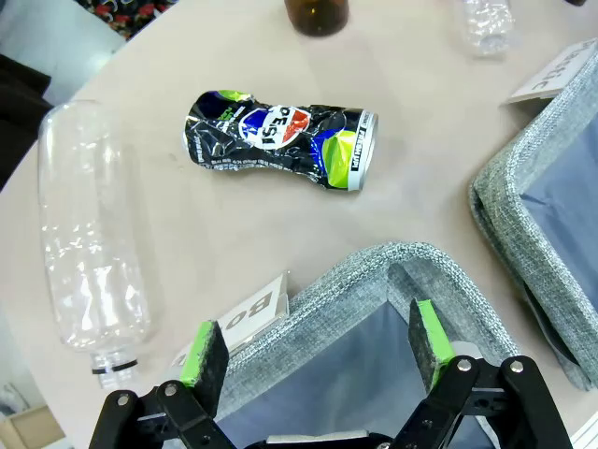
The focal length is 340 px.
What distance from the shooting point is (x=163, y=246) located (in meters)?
0.270

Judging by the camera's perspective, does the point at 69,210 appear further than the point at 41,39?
No

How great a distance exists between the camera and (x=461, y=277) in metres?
0.158

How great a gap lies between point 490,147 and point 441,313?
141 mm

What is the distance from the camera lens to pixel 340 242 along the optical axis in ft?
0.814

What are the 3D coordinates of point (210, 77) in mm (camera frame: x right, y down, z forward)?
(-81, -139, 280)

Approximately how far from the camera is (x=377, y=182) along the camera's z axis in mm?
248

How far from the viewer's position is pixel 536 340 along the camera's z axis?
21.4 cm

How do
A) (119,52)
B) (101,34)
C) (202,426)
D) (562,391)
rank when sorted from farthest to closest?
(101,34)
(119,52)
(562,391)
(202,426)

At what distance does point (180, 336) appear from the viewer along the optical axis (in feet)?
0.857

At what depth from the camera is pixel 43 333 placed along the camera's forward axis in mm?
289

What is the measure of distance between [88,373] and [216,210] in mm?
219

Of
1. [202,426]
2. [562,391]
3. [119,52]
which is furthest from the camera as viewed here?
[119,52]

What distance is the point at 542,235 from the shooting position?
14.8 cm

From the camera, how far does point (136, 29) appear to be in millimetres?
823

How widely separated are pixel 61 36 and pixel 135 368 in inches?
85.15

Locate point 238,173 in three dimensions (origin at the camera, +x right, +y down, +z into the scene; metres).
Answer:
(-0.049, -0.045, 0.266)

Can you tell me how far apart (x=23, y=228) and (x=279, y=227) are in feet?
1.038

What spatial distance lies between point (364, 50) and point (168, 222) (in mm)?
223

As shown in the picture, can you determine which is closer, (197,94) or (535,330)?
(535,330)

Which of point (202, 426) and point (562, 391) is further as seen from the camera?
point (562, 391)

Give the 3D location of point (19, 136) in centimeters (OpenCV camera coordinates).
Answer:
(-66.6, -22.3, 58.0)

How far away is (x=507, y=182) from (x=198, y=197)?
0.739 ft
